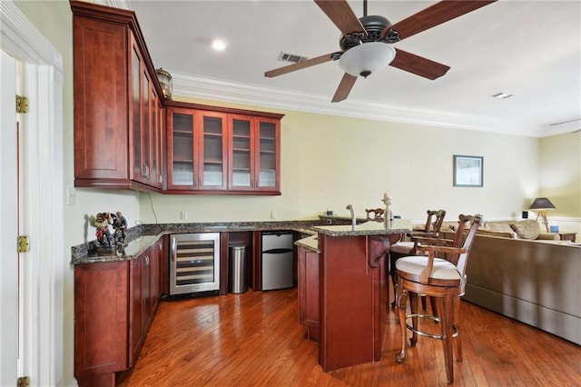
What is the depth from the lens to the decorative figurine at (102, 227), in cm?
207.0
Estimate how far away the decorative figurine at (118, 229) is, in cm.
227.5
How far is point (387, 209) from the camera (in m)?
2.369
